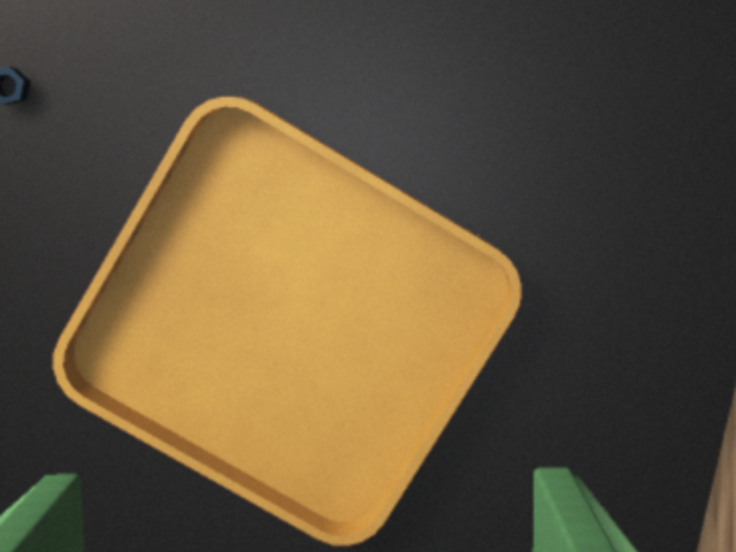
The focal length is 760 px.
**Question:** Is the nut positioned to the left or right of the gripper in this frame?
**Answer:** Left.

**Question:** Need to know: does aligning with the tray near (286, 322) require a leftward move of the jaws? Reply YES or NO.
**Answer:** YES.

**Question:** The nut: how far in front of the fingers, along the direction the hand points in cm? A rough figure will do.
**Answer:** ~12 cm.

